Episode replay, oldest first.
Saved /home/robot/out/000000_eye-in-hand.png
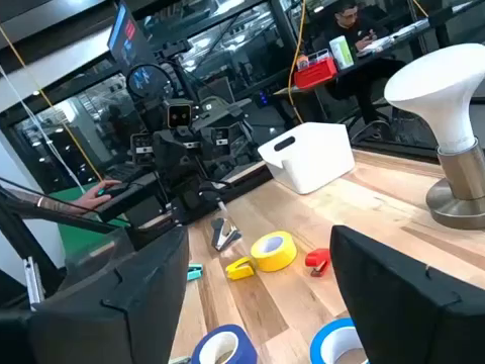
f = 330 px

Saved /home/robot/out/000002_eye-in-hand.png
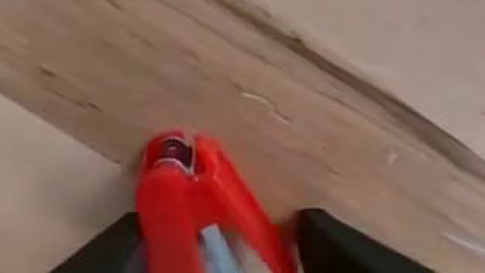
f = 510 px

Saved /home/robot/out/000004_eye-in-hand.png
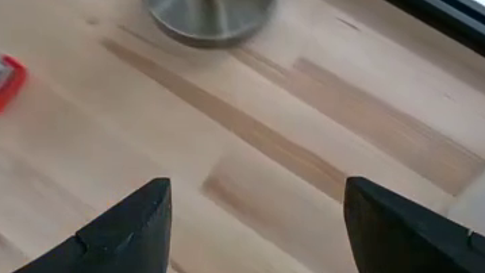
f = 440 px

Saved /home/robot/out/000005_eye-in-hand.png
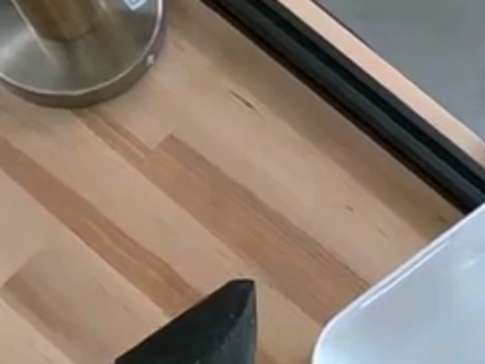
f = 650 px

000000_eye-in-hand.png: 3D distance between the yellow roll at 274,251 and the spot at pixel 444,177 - 25.8 cm
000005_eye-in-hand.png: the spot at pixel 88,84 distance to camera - 33.6 cm
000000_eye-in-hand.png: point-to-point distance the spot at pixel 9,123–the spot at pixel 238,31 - 264.4 cm
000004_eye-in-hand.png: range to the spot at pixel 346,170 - 28.2 cm
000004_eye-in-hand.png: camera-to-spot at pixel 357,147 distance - 28.6 cm
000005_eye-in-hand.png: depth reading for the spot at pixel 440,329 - 31.5 cm
